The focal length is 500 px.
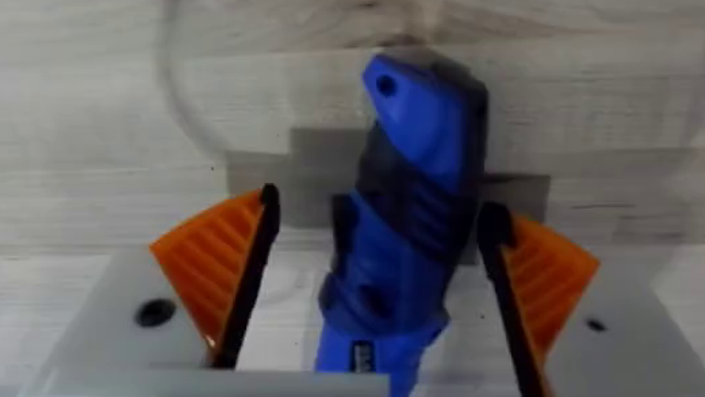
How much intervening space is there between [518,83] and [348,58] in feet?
0.21

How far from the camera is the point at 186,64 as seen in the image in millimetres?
196

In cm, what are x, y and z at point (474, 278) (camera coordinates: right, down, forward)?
(5.6, 3.7, 22.8)

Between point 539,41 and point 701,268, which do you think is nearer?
point 539,41

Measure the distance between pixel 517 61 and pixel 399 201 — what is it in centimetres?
6.8

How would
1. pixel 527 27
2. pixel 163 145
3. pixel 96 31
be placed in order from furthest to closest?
pixel 163 145 → pixel 96 31 → pixel 527 27

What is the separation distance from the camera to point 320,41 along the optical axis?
0.18m

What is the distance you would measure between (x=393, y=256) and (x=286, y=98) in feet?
0.25

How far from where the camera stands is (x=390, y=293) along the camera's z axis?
0.20 metres

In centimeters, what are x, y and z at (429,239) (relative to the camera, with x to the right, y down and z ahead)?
(3.0, 1.6, 19.3)

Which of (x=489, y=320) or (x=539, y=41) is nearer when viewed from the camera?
(x=539, y=41)

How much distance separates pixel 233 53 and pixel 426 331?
134 mm

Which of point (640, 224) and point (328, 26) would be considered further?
point (640, 224)

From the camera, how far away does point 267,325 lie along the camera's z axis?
0.26 meters

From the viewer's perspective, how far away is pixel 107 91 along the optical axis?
20.6 cm

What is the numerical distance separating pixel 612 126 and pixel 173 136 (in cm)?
17.7

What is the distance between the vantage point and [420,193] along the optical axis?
18.1 cm

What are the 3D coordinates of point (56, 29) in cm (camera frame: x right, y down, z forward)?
(-11.5, -6.6, 19.6)

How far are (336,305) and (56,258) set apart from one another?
0.15 m

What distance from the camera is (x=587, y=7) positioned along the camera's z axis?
168 mm

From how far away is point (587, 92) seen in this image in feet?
0.60

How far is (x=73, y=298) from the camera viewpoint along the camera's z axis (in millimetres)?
263

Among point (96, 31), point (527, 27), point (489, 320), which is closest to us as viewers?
point (527, 27)
